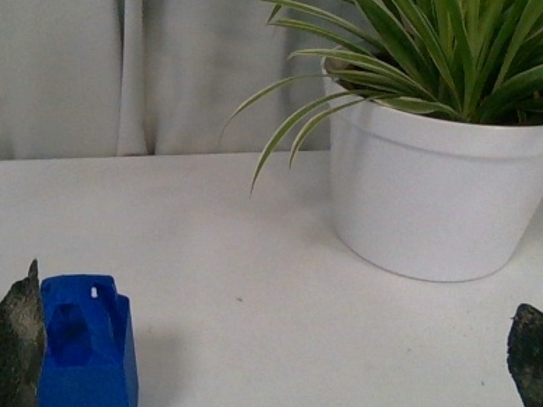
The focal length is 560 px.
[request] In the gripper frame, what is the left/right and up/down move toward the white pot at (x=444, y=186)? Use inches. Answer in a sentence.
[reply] To line the gripper up with the white pot at (x=444, y=186) in its own frame, it should move 5.3in right and 4.1in down.
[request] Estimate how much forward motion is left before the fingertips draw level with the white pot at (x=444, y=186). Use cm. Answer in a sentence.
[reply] The axial distance from the jaws to the white pot at (x=444, y=186) is 23.3cm.
